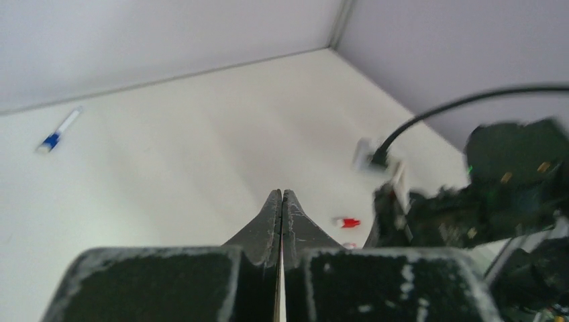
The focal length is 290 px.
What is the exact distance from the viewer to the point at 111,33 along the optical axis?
529mm

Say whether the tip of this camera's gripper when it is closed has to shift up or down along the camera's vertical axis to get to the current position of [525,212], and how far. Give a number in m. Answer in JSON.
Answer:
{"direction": "down", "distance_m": 0.022}

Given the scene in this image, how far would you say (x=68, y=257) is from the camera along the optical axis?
379 millimetres

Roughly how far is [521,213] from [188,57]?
66.0 centimetres

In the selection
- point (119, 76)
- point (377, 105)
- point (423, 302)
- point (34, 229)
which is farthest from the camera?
point (377, 105)

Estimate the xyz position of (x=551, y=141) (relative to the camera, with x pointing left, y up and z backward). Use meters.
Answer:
(-0.190, 0.015, -0.204)

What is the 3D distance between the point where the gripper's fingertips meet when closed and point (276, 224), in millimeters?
53

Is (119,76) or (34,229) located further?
(119,76)

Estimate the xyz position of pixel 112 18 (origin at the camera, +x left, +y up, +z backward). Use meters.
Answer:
(0.313, 0.259, -0.514)

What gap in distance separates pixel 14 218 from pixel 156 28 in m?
0.406

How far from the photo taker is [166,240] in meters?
0.423

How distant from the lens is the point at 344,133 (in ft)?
2.197

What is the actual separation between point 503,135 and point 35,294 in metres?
0.518

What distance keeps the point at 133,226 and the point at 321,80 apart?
0.586 m

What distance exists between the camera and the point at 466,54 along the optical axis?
2.271 ft

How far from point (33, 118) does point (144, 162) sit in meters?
0.215

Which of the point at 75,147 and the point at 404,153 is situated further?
the point at 404,153

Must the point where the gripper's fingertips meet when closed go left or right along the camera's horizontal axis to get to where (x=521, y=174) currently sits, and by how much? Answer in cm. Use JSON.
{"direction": "right", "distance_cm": 16.6}

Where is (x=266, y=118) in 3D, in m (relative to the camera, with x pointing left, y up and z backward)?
(0.044, 0.097, -0.643)

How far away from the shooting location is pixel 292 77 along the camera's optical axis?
771mm

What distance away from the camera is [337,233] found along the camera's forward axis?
49.7 centimetres

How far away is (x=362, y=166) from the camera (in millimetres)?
274

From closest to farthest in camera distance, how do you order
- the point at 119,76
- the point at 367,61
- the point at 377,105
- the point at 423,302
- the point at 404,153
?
the point at 423,302 < the point at 119,76 < the point at 404,153 < the point at 377,105 < the point at 367,61

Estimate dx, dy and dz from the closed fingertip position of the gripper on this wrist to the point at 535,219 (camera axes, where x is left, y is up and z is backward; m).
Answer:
(-0.203, -0.029, -0.080)

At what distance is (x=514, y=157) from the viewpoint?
0.207 m

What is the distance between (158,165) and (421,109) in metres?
0.707

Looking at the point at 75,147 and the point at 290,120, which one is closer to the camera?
the point at 75,147
